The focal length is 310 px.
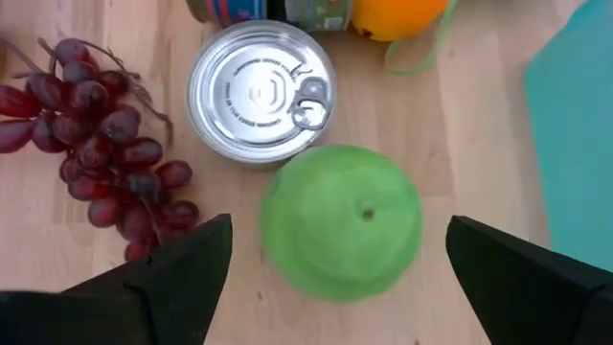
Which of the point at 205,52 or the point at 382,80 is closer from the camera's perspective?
the point at 205,52

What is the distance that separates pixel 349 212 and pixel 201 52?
12.4 centimetres

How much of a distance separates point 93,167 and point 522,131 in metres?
0.258

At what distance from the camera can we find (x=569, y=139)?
17.8 cm

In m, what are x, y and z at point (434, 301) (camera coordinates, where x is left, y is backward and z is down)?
(-0.077, -0.188, 0.077)

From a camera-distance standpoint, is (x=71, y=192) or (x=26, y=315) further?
(x=71, y=192)

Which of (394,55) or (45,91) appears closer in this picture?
(45,91)

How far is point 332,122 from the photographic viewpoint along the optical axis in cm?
20.6

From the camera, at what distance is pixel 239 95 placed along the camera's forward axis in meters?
0.174

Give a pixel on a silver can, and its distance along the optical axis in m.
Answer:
(261,88), 0.175 m

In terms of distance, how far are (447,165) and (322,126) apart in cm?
9.1

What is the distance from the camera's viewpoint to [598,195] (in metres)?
0.162

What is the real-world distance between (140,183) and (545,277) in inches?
6.71

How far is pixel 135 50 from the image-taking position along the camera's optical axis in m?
0.211

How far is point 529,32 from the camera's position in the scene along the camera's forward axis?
219mm

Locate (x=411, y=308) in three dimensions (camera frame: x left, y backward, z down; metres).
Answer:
(-0.062, -0.187, 0.081)

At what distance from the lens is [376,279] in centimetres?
13.4

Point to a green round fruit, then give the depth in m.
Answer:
(340, 220), 0.131 m

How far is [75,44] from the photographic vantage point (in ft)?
0.587
